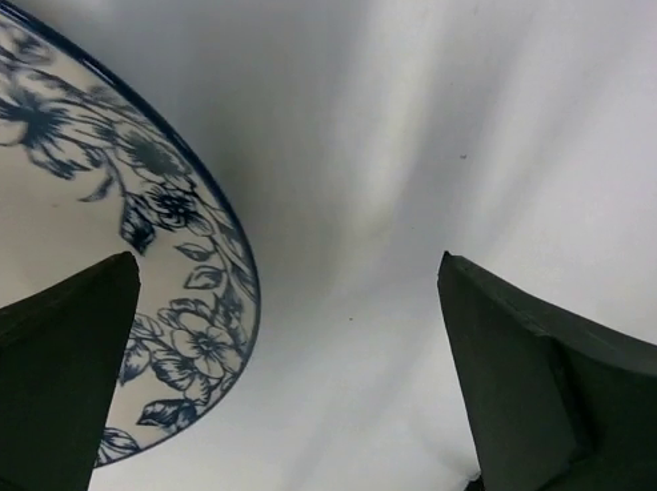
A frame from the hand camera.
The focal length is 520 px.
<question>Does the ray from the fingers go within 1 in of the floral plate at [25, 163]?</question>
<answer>No.</answer>
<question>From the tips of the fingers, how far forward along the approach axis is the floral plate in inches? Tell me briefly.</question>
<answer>Approximately 0.7 in.</answer>
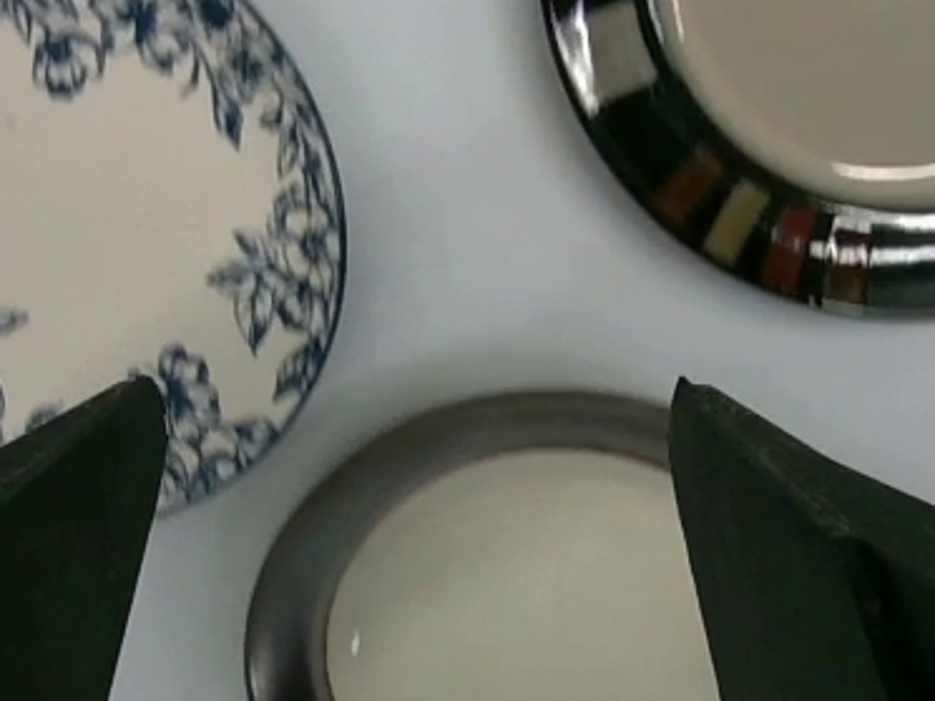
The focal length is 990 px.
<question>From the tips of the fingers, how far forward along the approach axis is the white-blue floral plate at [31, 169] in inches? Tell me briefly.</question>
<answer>Approximately 6.5 in.</answer>
